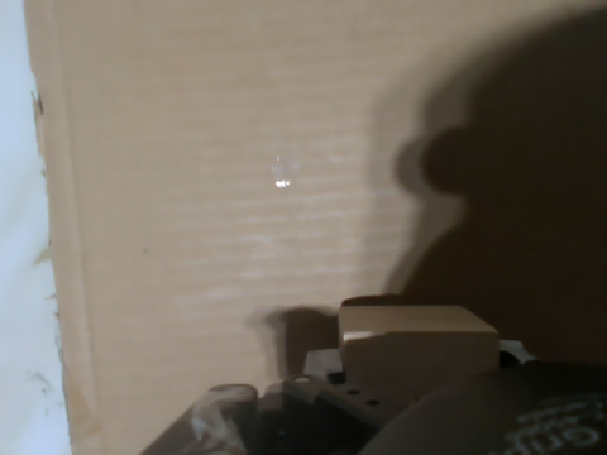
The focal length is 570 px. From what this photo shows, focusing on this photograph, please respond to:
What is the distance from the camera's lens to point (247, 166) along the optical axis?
24.6cm

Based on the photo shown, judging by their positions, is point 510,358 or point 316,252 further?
point 316,252

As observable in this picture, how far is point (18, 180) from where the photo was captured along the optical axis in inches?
10.01

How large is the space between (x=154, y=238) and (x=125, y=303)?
3.2cm

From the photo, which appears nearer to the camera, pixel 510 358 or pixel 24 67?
pixel 510 358

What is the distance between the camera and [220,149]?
0.807ft

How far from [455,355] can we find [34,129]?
0.200 meters

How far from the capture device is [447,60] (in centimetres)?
23.9

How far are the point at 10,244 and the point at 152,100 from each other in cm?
9.0

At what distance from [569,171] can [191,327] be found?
17.4 centimetres

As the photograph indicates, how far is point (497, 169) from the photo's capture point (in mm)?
240

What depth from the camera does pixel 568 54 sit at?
9.31 inches

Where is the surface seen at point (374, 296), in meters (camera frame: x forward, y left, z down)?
(0.245, -0.031, 0.030)

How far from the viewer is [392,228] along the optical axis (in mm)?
244

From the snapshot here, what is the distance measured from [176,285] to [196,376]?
41mm

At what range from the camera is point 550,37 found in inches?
9.31

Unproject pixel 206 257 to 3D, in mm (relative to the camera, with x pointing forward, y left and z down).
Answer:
(248, 42, 13)

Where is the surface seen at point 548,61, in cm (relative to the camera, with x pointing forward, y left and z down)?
(23.7, -10.1, -6.9)

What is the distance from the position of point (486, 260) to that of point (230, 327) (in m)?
0.113

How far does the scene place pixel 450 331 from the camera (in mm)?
165
